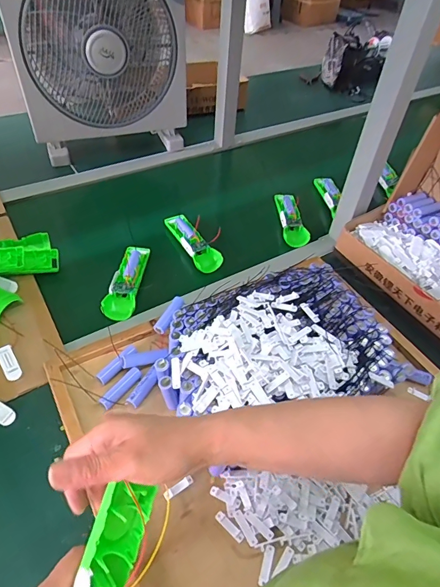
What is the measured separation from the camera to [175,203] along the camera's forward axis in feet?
3.422

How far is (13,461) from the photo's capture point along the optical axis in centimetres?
47.9

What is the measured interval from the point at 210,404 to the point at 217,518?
126 millimetres

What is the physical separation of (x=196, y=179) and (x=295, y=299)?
606 millimetres

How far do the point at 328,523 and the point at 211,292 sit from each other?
32.7 cm

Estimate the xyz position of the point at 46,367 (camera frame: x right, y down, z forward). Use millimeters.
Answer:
(-238, 101, 533)

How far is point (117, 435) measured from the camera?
302 millimetres

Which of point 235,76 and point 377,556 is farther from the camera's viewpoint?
point 235,76

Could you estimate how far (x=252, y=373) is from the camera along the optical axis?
478 millimetres

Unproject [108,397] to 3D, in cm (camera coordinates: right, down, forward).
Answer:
(-14.7, 13.7, 51.6)

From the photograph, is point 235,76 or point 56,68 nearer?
point 56,68

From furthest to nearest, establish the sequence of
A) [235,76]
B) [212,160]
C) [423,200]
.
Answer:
[212,160], [235,76], [423,200]

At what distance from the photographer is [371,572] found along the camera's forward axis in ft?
0.879

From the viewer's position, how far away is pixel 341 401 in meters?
0.354

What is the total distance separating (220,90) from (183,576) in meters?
0.977

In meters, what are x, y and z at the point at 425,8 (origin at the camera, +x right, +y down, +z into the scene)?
(0.291, -0.403, 0.547)

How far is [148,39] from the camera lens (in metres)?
0.898

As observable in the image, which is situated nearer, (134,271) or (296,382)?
(296,382)

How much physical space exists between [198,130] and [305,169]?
1.136ft

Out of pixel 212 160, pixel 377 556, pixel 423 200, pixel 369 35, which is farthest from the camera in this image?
pixel 369 35

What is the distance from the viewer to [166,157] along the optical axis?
3.262ft

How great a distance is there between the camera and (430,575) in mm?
237

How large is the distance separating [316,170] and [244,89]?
0.361m
